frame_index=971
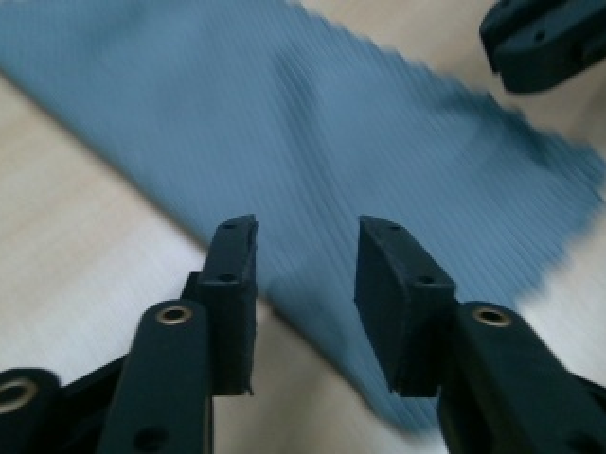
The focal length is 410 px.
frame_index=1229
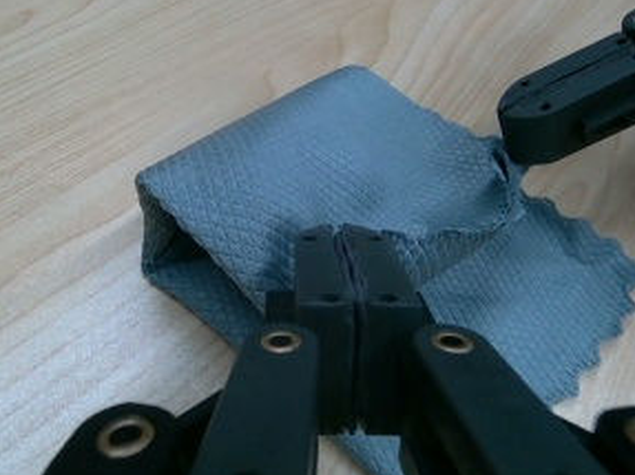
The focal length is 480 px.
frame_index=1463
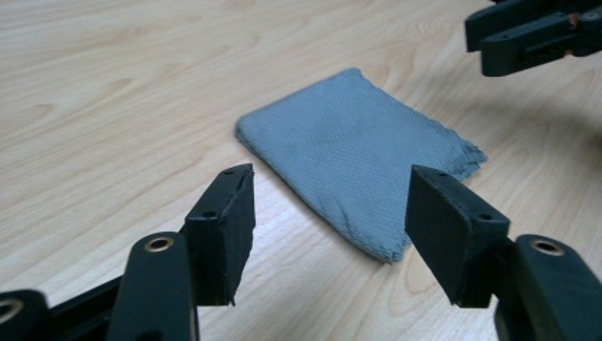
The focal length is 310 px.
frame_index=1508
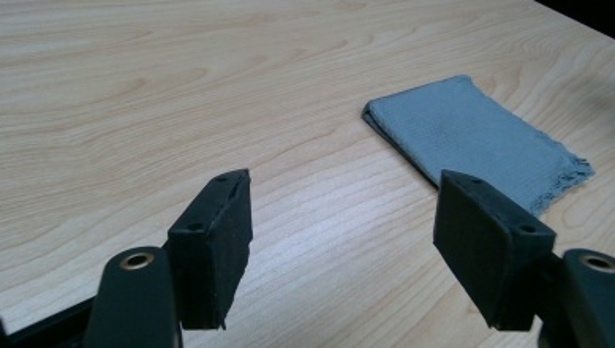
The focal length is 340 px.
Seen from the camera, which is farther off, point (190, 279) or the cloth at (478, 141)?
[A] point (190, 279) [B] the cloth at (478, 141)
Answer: B
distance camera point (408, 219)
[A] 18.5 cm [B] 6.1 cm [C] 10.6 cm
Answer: A
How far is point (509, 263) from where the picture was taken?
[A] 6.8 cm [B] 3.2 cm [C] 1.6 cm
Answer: A
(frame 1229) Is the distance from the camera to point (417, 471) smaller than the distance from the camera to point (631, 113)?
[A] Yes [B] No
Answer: A
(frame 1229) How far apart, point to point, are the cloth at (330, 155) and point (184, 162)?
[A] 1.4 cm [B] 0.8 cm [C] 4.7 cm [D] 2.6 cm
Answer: C
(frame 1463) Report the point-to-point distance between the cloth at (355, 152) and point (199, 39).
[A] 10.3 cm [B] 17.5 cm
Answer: B
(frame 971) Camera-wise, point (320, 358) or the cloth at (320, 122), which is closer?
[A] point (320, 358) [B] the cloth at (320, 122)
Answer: A
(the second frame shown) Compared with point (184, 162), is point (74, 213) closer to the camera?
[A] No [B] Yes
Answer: A
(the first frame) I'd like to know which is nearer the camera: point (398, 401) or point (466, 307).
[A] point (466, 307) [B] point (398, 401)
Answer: A
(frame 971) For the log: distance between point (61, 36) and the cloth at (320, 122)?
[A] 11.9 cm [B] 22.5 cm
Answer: A
